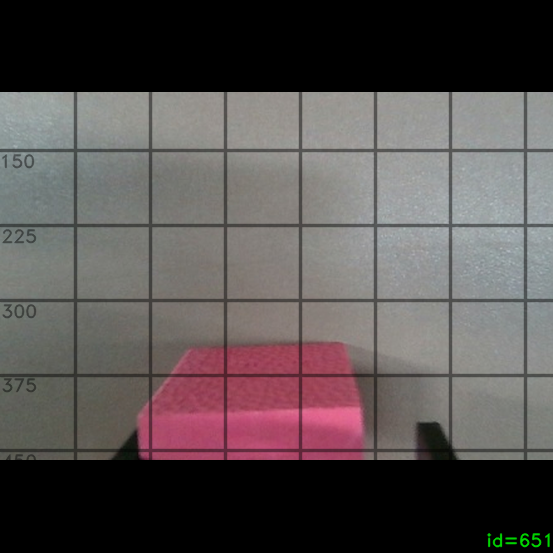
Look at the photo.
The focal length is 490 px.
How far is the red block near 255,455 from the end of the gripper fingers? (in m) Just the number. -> 0.041
